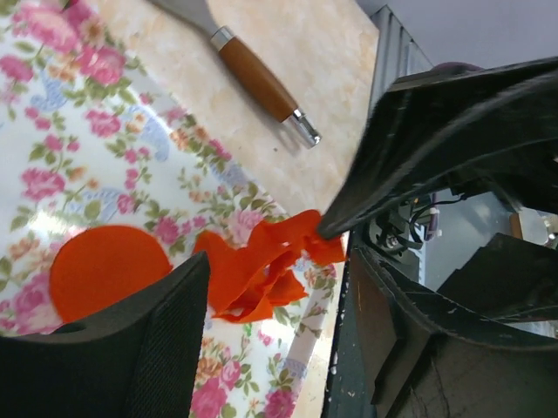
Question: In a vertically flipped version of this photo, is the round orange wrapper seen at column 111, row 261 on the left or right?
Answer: left

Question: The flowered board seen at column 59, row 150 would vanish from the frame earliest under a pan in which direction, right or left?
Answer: right

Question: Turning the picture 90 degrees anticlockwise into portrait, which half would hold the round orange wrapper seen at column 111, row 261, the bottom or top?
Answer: bottom

